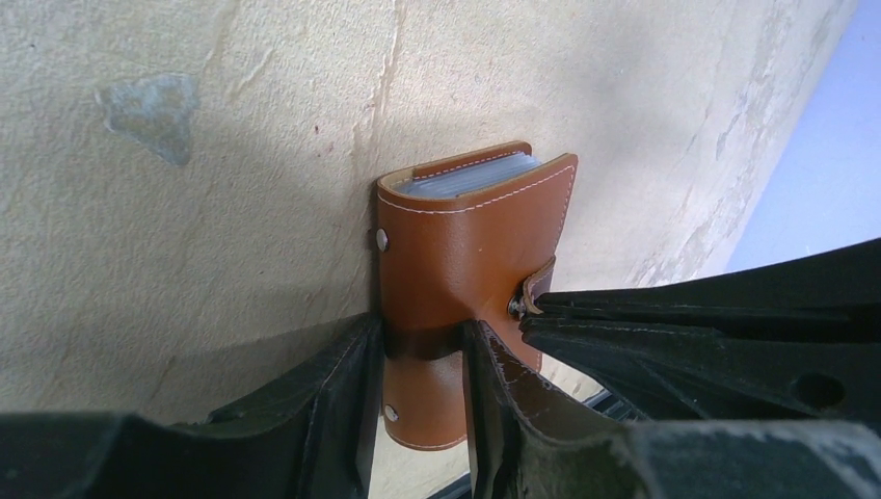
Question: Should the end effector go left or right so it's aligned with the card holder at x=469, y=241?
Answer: right

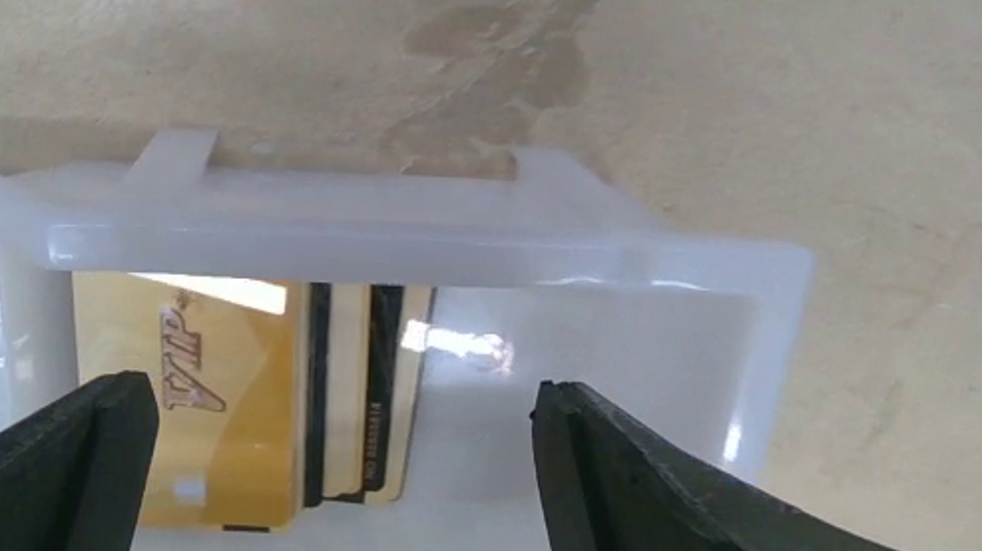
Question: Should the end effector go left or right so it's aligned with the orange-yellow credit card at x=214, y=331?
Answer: left

